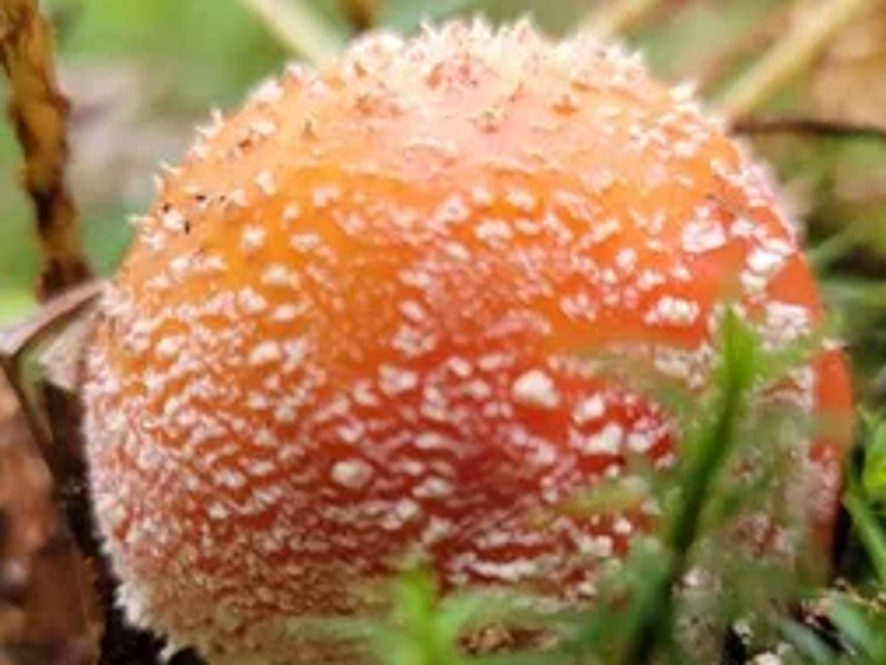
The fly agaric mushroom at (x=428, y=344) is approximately 60 millimeters in width.
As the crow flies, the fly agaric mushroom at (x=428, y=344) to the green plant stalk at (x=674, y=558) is 32 millimeters.
